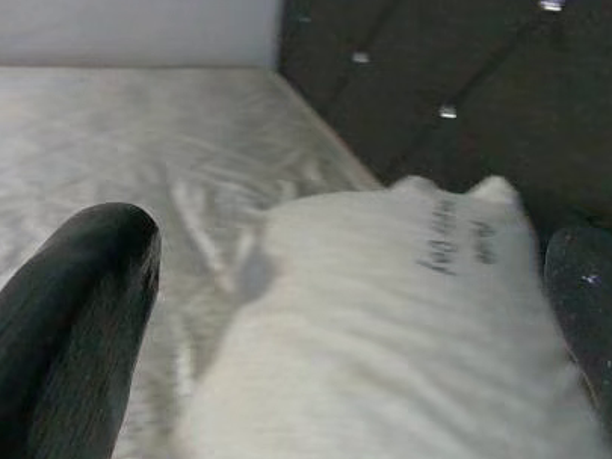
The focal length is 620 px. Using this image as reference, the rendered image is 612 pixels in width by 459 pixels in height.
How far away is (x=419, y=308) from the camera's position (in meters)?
0.46

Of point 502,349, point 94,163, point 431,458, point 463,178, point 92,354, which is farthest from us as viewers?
point 94,163

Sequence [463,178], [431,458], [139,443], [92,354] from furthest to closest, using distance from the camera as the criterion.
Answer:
[463,178] → [139,443] → [431,458] → [92,354]

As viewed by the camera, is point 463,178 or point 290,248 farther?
point 463,178

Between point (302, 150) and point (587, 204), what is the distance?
535 mm

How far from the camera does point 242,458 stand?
371 mm

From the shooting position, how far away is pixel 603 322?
0.08 m

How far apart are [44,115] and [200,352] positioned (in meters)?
0.60

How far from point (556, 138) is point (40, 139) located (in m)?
0.74

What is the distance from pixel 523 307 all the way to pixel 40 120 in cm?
82.9

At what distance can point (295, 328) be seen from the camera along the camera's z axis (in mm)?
451

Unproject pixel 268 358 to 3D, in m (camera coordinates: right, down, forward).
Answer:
(-0.025, 0.090, 0.432)

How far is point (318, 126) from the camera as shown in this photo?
111.5 centimetres

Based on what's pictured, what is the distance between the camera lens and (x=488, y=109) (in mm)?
703

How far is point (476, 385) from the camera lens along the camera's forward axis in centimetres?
40.8

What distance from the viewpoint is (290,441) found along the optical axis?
370mm

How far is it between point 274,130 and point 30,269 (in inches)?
40.17

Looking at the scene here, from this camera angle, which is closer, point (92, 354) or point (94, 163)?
point (92, 354)

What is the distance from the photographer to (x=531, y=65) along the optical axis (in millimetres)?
636

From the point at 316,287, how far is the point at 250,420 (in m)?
0.13

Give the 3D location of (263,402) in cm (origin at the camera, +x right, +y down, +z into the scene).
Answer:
(-2.6, 11.1, 40.1)

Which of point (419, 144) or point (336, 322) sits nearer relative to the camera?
point (336, 322)

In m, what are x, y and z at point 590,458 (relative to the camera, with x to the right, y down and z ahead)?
(0.173, 0.139, 0.373)
